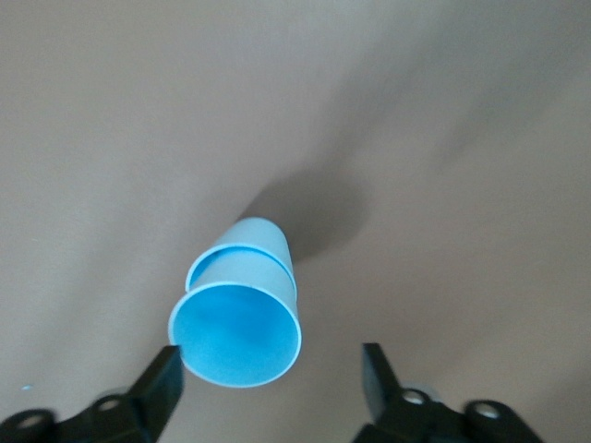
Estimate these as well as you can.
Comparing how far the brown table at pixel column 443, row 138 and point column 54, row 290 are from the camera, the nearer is the brown table at pixel column 443, row 138.
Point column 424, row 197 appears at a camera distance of 290mm.
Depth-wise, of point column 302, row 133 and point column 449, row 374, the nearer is point column 302, row 133.
